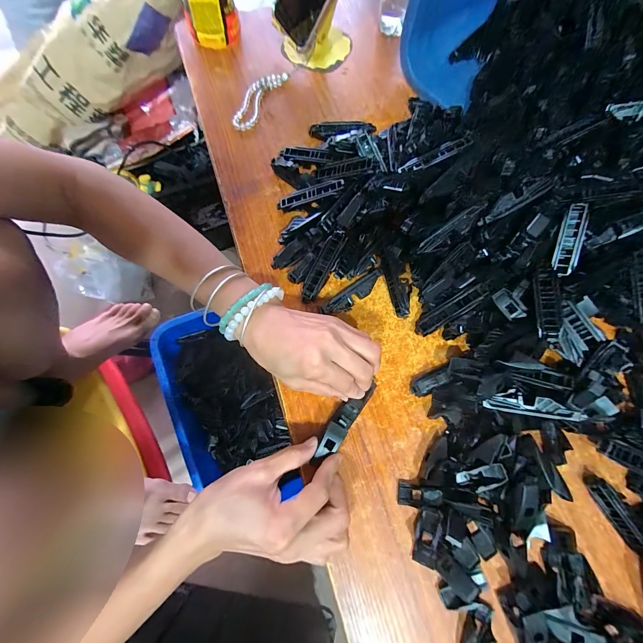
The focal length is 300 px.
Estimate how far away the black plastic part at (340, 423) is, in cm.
28.2
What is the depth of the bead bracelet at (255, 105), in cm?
39.9
